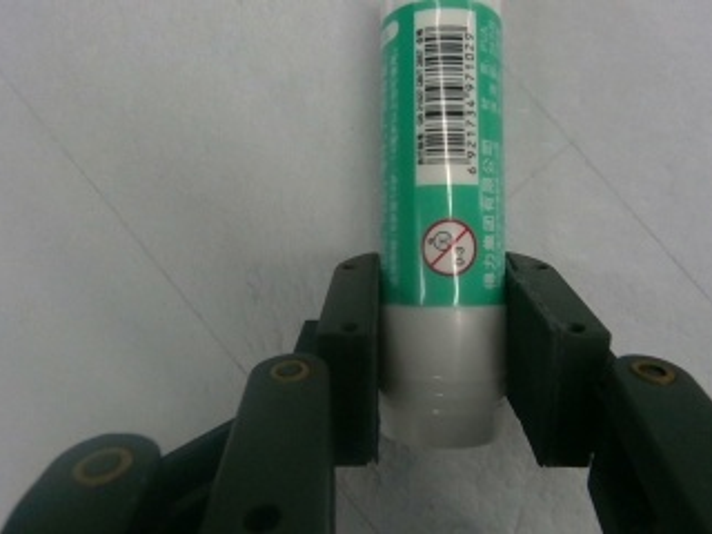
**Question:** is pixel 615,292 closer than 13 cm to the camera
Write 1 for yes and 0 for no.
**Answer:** 1

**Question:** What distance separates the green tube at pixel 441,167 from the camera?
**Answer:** 7.8 cm

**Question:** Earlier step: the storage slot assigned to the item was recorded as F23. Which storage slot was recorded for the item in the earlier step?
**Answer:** The recorded storage slot was F23.

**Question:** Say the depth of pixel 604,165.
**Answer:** 10.5 cm

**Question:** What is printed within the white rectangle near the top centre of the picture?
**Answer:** A barcode

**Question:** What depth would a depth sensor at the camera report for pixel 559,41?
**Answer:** 10.7 cm

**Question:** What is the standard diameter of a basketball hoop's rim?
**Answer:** 18 inches (about 46 cm)

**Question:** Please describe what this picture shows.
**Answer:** The picture shows a green and white cylindrical tube with a printed label held between the dark jaws of a gripper above a pale surface.

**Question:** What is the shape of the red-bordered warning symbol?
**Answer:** The red-bordered warning symbol is circular.

